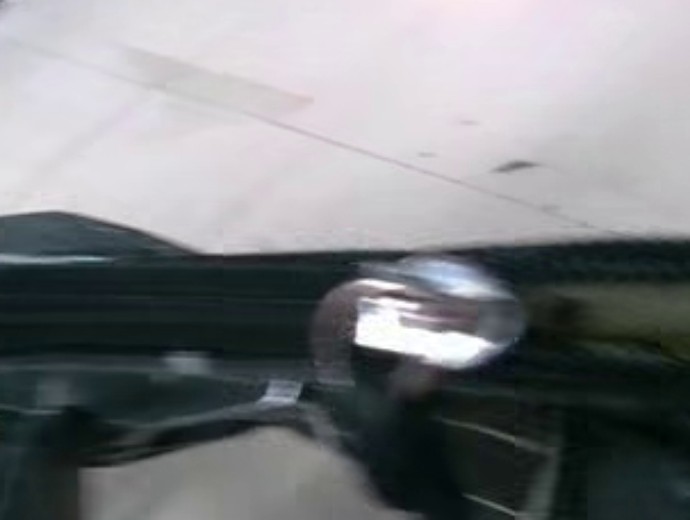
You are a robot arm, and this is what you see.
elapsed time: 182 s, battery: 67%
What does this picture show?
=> It is a blurry close-up of a shiny, rounded object among dark shapes, with a pale surface behind them.
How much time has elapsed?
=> The elapsed time is 182 s.
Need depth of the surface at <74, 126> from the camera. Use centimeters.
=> around 44 centimetres
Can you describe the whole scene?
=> The upper part of the view is a pale, whitish surface crossed by a thin line and marked with a few small dark spots. Below it, a dark band runs across the view with a shiny, rounded object in front of it. The lower part is a blurry mix of dark shapes and a patch of beige.
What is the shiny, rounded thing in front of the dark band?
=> It is a glossy, reflective object with bright white highlights, but it is too blurry to identify for certain.
